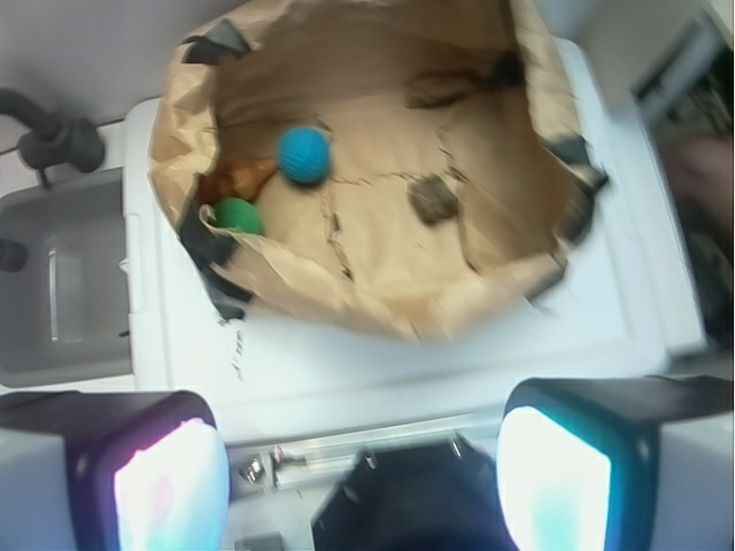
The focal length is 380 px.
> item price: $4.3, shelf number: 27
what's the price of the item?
the item costs $4.3.
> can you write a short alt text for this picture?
a robot gripper's view looking down at a few small items on crumpled brown paper, next to a grey sink.
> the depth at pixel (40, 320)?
13.0 in.
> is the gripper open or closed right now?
it's open, with a wide gap between the two fingers.
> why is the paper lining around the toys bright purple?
the paper isn't purple, it's brown.
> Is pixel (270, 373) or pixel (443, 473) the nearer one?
Pixel (443, 473).
